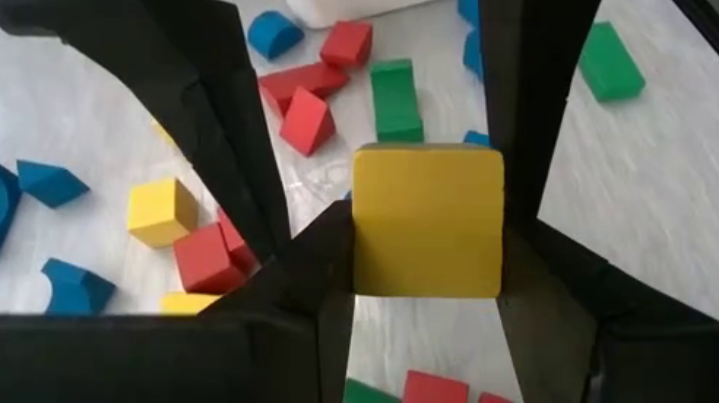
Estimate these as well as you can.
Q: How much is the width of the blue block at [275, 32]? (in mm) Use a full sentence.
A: The blue block at [275, 32] measures 35 mm across.
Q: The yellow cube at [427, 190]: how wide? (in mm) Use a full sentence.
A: The yellow cube at [427, 190] measures 29 mm across.
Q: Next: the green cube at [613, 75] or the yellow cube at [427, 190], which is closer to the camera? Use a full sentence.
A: Comparing how far the green cube at [613, 75] and the yellow cube at [427, 190] are from the camera, the nearer is the yellow cube.
